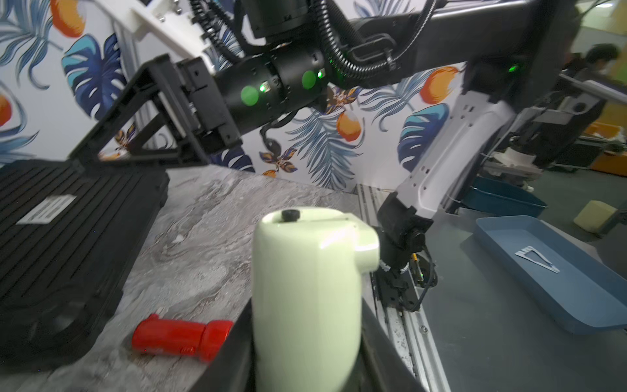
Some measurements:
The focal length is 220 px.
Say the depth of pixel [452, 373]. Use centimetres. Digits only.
32.8
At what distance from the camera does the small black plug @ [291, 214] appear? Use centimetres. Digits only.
7.4
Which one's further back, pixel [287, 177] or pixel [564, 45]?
pixel [287, 177]
